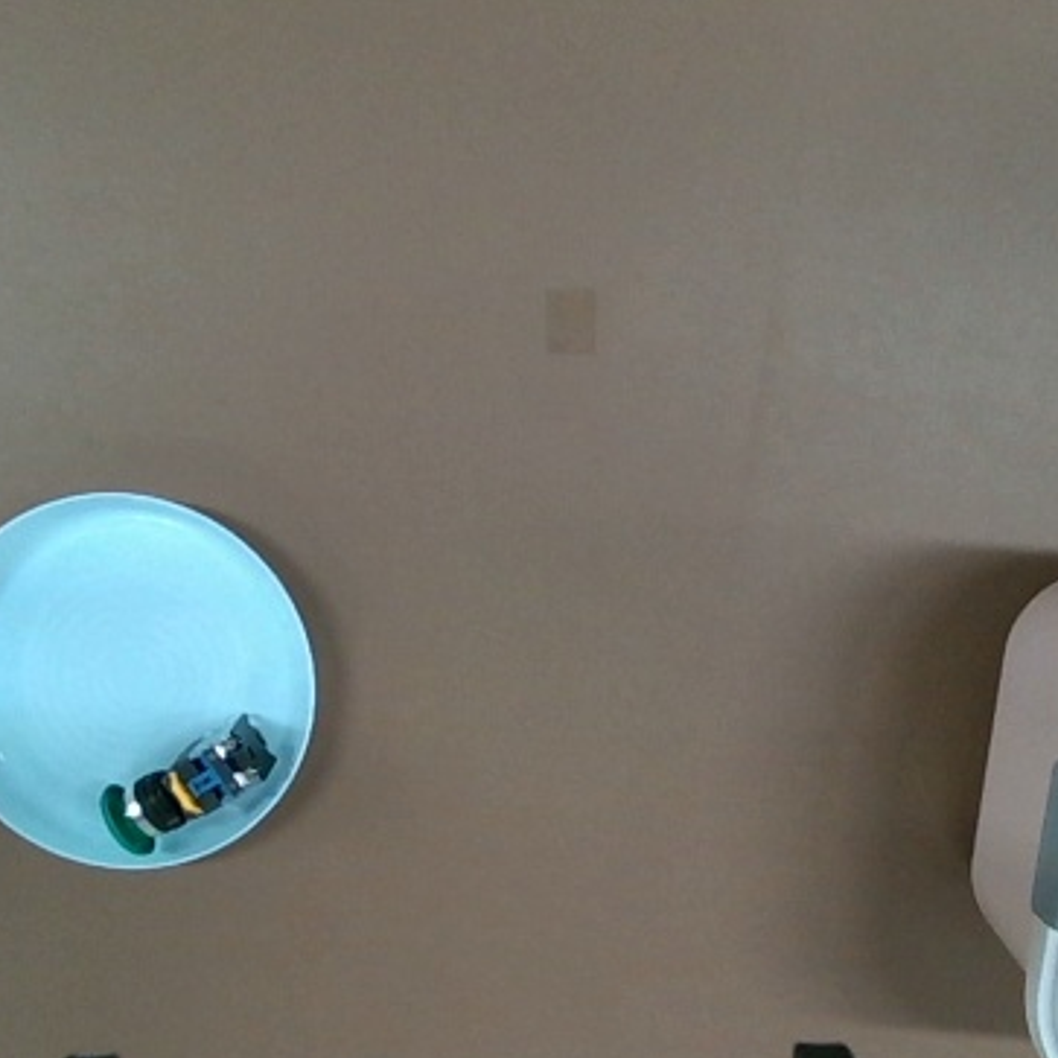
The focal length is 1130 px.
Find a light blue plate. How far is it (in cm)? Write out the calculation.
Position in the image: (109, 631)
Edges: (120, 496), (120, 867)
Size in pixels = 867 − 496 = 371 px
True size ≈ 18.1 cm
Depth = focal length × true size ÷ size in pixels = 1130 × 18.1 ÷ 371 = 55.1 cm
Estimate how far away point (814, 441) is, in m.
0.544
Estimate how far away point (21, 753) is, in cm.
56.1
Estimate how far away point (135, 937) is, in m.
0.582
